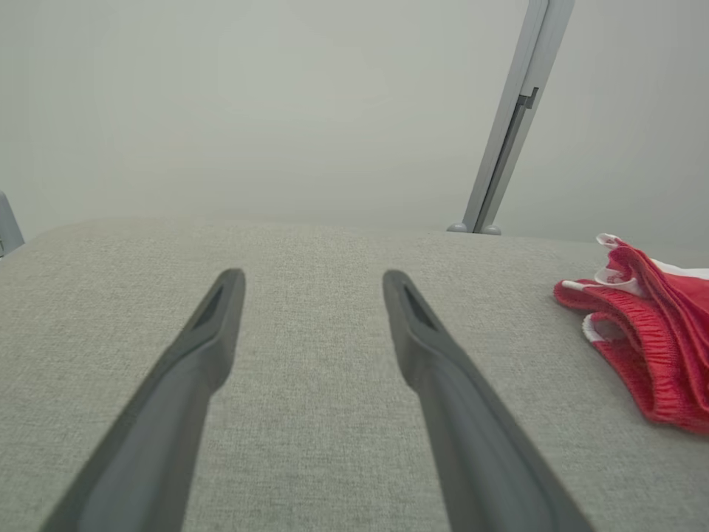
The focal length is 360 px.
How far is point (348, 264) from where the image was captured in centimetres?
34.6

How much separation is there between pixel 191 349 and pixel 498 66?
26.19 inches

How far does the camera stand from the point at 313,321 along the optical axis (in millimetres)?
271

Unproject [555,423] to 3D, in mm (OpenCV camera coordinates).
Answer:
(118, 93, 223)

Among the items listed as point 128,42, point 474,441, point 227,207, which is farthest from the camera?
point 227,207

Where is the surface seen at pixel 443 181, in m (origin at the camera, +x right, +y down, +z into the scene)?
(0.165, -0.159, 0.688)

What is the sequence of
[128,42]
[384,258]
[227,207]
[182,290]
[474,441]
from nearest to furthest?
[474,441], [182,290], [384,258], [128,42], [227,207]

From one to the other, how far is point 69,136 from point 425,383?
2.621 feet

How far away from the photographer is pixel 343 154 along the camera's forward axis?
2.131 feet

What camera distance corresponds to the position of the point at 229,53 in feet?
1.803

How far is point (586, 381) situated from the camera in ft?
0.828

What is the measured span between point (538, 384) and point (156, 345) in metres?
0.256

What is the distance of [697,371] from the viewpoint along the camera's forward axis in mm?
218

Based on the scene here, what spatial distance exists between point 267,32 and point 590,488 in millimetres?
641

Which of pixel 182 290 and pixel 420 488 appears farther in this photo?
pixel 182 290

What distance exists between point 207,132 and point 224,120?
0.134 ft

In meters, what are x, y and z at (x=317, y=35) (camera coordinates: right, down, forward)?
(-0.058, -0.358, 0.543)

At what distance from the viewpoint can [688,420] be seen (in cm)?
21.9

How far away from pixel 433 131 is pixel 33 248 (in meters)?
0.594

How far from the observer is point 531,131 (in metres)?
0.648

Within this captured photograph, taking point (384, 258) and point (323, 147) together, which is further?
point (323, 147)

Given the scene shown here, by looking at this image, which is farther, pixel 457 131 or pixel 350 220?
pixel 350 220

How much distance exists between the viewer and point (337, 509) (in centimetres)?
17.2
